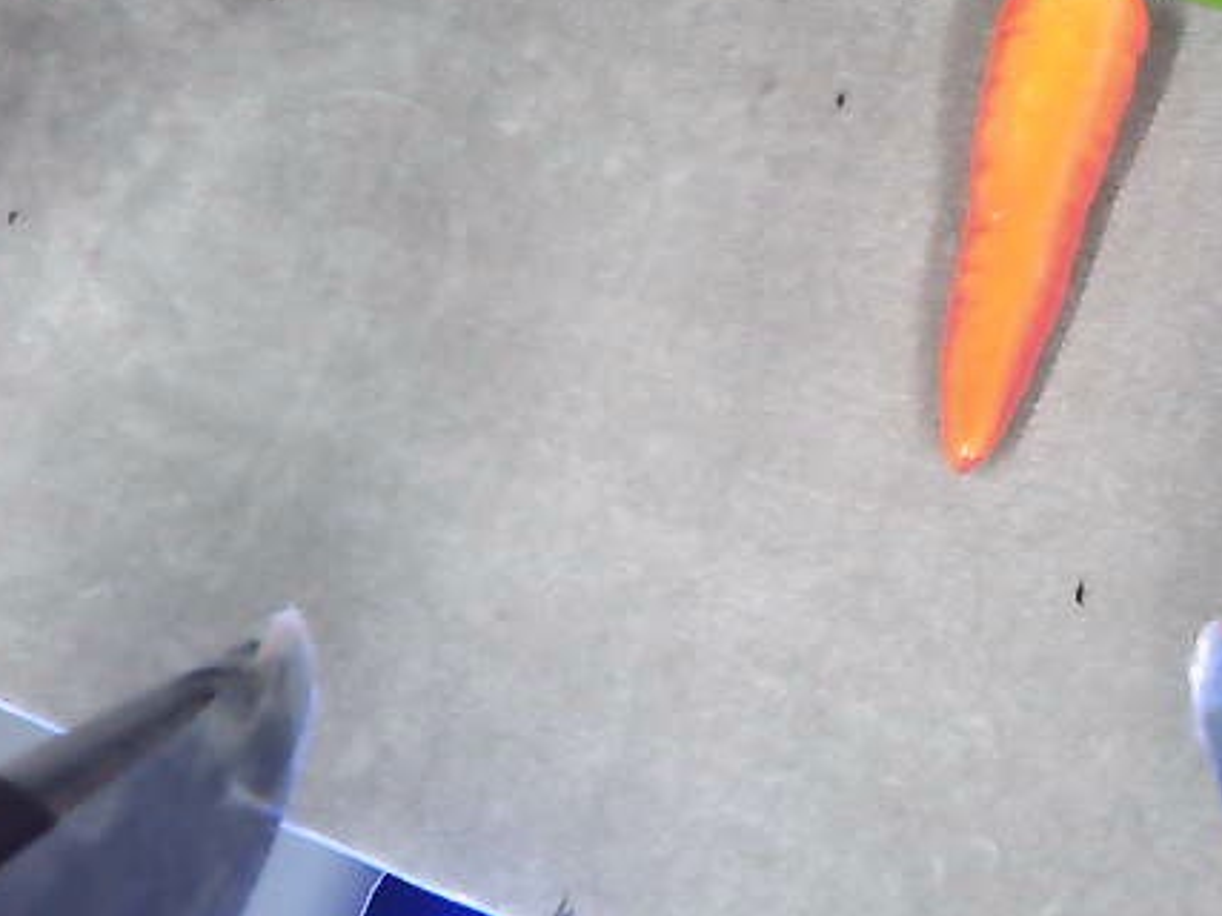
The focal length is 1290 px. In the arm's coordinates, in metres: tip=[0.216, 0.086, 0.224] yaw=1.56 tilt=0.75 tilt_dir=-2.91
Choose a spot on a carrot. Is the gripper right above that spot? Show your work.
Carrot: at (1068, 44)
Going straight down, the gripper lands at: (938, 801)
Gap right in the image ≈ 0.045 m
Gap up in the image ≈ 0.189 m
Image right, in the arm's axes = (cos(yaw), sin(yaw)) = (cos(1.56), sin(1.56)) = (0.011, 1.000)
Image up, in the arm's axes = (-sin(yaw), cos(yaw)) = (-1.000, 0.011)
Move = gap right × image right + gap up × image up = 0.045 × (0.011, 1.000) + 0.189 × (-1.000, 0.011) = (-0.189, 0.047) m
New position = tip + move = (0.216, 0.086) + (-0.189, 0.047) = (0.027, 0.133) m
Length of the move = √((-0.189)² + 0.047²) = 0.195 m
Lined up (within 0.02 m)? 0.195 ≥ 0.02, so no
